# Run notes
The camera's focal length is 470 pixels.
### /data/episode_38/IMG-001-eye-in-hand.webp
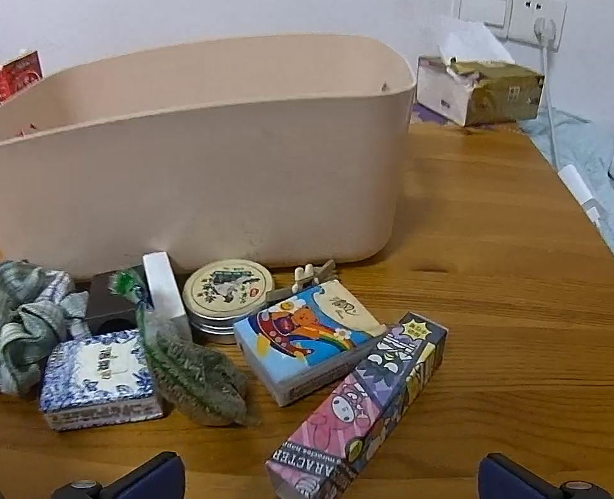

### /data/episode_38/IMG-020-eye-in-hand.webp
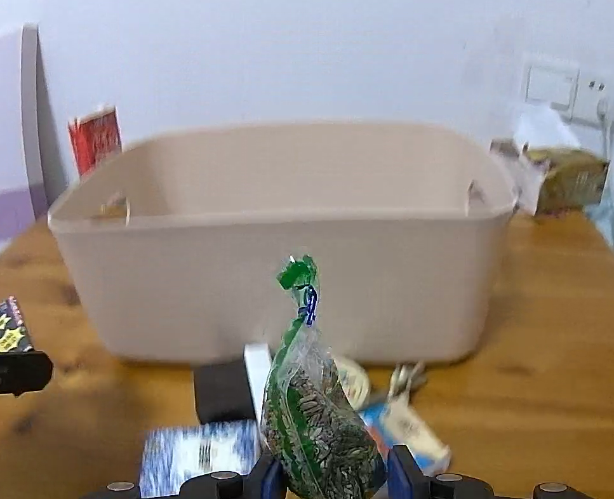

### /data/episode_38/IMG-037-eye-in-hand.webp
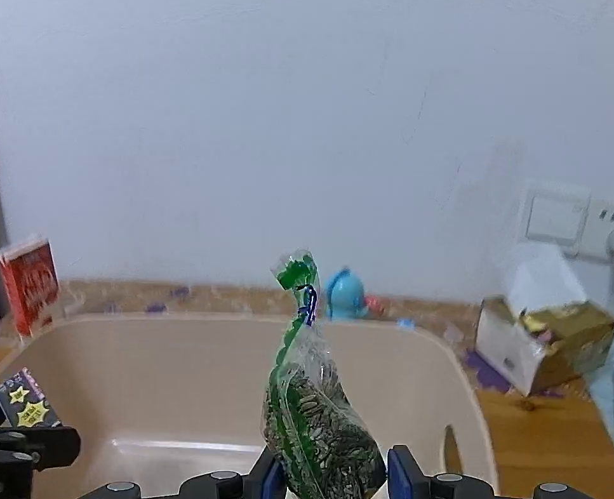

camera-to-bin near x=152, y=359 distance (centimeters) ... 33.4
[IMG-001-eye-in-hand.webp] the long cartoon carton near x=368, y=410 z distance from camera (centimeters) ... 18.9
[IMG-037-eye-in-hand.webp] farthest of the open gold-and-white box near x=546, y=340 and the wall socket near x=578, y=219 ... wall socket
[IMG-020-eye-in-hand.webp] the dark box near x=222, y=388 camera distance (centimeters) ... 25.5
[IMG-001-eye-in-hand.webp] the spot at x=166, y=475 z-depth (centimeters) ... 10.8
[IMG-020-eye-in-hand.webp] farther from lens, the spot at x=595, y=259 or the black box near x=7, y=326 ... spot at x=595, y=259
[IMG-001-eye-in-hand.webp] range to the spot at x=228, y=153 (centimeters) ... 23.8
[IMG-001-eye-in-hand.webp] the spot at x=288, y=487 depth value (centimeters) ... 16.6
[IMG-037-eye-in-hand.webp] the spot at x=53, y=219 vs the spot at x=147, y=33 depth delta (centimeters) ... 11.8
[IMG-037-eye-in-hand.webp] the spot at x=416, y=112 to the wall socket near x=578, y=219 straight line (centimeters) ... 24.5
